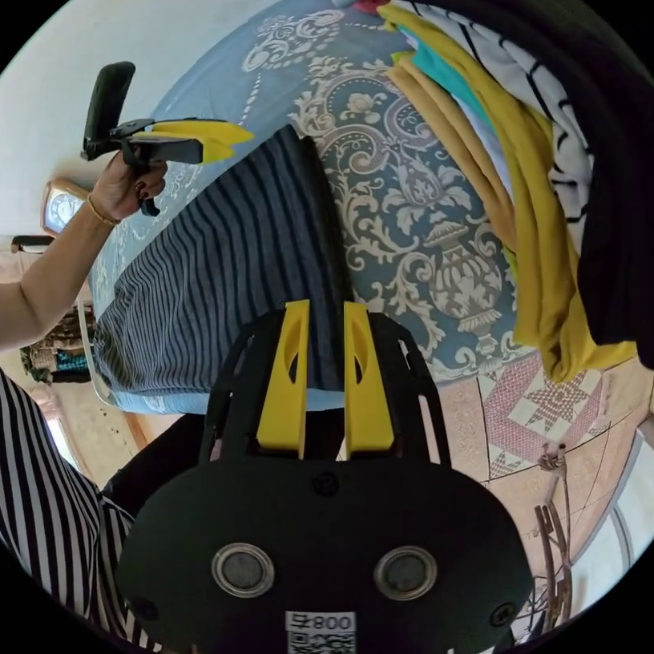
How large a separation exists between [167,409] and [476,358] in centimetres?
55.1

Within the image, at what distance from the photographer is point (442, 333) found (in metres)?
0.193

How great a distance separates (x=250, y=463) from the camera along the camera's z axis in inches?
1.97

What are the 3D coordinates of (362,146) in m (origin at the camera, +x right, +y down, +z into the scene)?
(0.037, -0.185, 0.183)

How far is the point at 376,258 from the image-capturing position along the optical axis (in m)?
0.203

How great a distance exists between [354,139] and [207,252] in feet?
0.746

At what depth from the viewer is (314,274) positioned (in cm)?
20.2

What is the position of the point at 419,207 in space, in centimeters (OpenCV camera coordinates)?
(8.5, -10.8, 17.7)

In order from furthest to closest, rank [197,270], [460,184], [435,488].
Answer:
[197,270] > [460,184] > [435,488]

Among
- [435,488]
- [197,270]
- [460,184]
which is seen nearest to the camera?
[435,488]

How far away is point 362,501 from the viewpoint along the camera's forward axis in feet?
0.143

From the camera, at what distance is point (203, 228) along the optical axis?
0.852ft

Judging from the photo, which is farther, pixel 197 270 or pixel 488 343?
pixel 197 270

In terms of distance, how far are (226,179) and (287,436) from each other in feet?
0.966

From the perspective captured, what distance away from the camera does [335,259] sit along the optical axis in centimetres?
20.0

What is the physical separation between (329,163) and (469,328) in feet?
0.716

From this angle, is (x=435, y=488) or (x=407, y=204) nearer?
(x=435, y=488)

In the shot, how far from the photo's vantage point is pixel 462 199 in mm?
159

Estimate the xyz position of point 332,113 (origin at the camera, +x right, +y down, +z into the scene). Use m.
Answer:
(0.006, -0.245, 0.186)

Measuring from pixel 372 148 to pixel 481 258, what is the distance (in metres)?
0.152

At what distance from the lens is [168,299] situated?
317 mm

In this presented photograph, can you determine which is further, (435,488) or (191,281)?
(191,281)

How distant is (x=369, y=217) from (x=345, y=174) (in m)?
0.056
